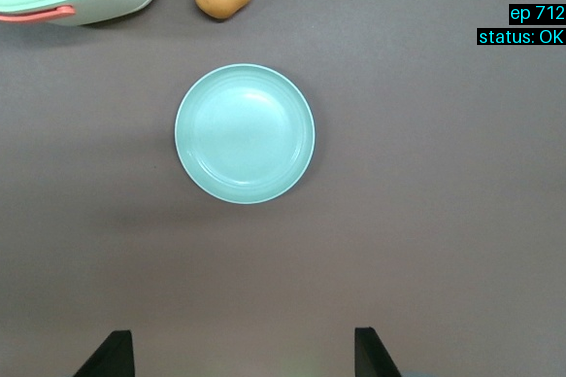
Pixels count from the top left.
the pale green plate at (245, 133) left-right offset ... left: 1.2 inches
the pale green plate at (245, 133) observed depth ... 21.2 inches
